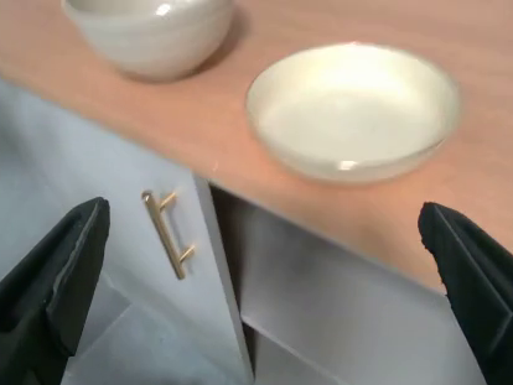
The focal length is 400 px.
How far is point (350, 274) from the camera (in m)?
0.615
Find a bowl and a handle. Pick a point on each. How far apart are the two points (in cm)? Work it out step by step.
Bowl: at (155, 36), depth: about 28.5 cm
Handle: at (155, 208), depth: about 39.0 cm
Offset across the image: about 12.1 cm
Depth offset = 39.0 - 28.5 = 10.5 cm
Straight-line distance = sqrt(offset across the image^2 + depth offset^2) = sqrt(12.1^2 + 10.5^2) = 16.0 cm
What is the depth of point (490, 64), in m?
0.313
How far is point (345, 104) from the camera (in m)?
0.290
